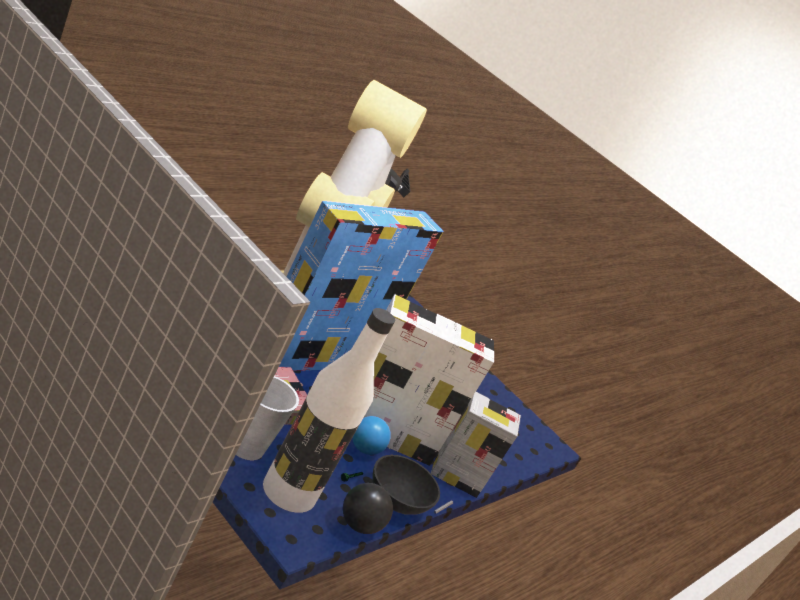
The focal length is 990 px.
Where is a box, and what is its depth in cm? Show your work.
Location: (426, 378)
Endpoints: (388, 447), (447, 319)
Span in pixels = √((447 − 388)² + (447 − 319)²) = 141 px
Physical span ≈ 22.0 cm
Distance from the camera = focal length × physical span ÷ span in pixels = 990 × 22.0 ÷ 141 = 154.5 cm
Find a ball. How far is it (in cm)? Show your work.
Location: (372, 435)
Endpoints: (363, 452), (381, 419)
Span in pixels = √((381 − 363)² + (452 − 419)²) = 38 px
Physical span ≈ 5.3 cm
Distance from the camera = focal length × physical span ÷ span in pixels = 990 × 5.3 ÷ 38 = 138.1 cm
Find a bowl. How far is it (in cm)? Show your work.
Location: (406, 484)
Endpoints: (385, 455), (426, 510)
Span in pixels = √((426 − 385)² + (510 − 455)²) = 69 px
Physical span ≈ 9.8 cm
Distance from the camera = focal length × physical span ÷ span in pixels = 990 × 9.8 ÷ 69 = 140.6 cm
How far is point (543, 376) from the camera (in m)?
3.407
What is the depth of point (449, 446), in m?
1.472
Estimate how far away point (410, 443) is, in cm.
149.8
